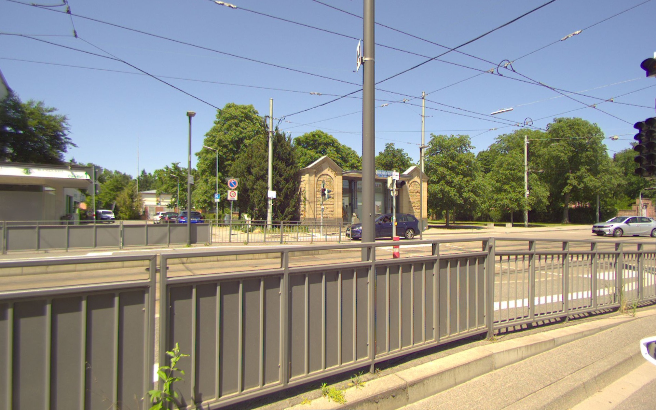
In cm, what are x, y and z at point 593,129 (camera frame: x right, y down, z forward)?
(3567, -1014, 4552)

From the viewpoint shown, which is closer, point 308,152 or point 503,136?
point 308,152

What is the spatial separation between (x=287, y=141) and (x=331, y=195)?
4.99 meters

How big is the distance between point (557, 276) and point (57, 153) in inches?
1242

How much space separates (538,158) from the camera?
50.5m

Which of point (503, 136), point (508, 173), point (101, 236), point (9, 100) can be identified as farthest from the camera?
point (503, 136)

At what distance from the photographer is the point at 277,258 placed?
10.6 metres

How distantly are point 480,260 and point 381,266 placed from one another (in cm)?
314

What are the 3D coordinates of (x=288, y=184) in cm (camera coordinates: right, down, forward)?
(-299, -159, 2400)

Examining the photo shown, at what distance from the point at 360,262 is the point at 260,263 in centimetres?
286

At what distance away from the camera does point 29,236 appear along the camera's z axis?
1000 cm

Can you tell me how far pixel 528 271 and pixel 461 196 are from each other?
86.2 feet

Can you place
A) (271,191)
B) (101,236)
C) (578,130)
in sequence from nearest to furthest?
(101,236) → (271,191) → (578,130)

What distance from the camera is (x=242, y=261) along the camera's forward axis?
9965mm

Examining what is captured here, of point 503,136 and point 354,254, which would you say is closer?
point 354,254

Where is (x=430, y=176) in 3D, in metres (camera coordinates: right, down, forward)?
(9.71, -2.88, 32.61)

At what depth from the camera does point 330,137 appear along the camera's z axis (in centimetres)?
4506

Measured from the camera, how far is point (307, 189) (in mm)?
23862

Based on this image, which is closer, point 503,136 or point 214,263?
point 214,263

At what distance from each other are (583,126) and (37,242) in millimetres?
55247

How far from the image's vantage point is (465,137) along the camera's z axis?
116 ft

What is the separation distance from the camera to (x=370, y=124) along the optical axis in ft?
8.85

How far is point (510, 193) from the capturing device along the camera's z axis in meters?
38.3
